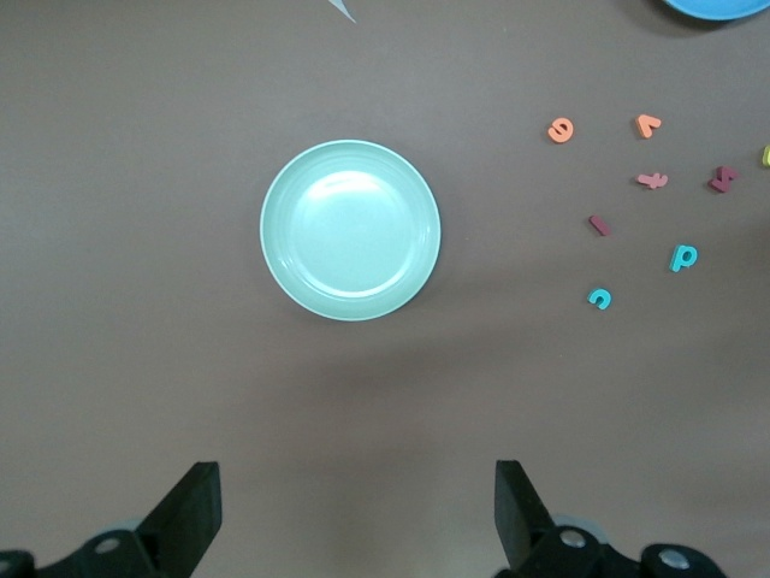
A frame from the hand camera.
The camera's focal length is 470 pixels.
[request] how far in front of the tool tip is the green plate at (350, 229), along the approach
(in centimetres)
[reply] 37.3 centimeters
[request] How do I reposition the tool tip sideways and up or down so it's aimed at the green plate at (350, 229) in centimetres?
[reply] 3.3 centimeters to the left and 10.3 centimeters up
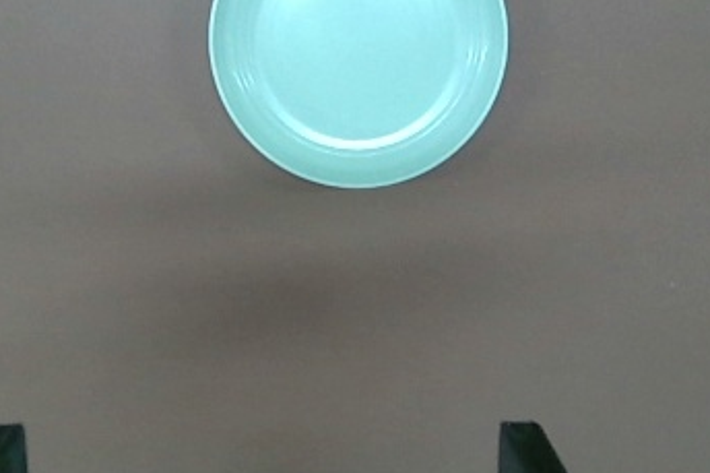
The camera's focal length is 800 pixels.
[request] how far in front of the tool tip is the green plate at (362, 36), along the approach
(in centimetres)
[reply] 39.1 centimeters
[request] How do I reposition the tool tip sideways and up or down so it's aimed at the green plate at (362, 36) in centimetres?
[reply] 4.1 centimeters to the right and 9.7 centimeters up
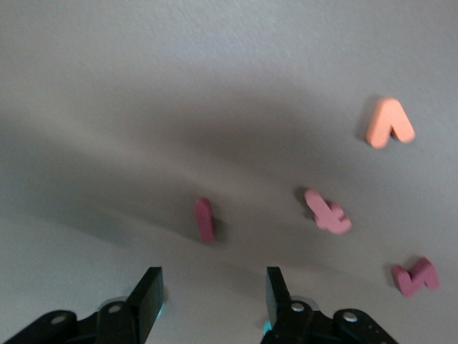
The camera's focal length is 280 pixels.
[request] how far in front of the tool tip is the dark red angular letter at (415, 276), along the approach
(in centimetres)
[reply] 2.1 centimeters
